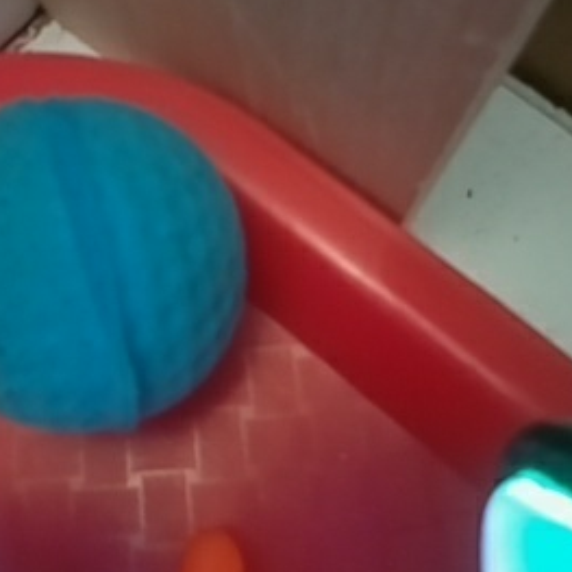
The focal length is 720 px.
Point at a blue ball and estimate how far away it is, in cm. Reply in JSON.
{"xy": [75, 264], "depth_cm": 6.8}
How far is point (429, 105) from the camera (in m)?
0.071
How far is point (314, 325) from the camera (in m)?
0.101
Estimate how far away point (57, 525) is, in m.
0.099
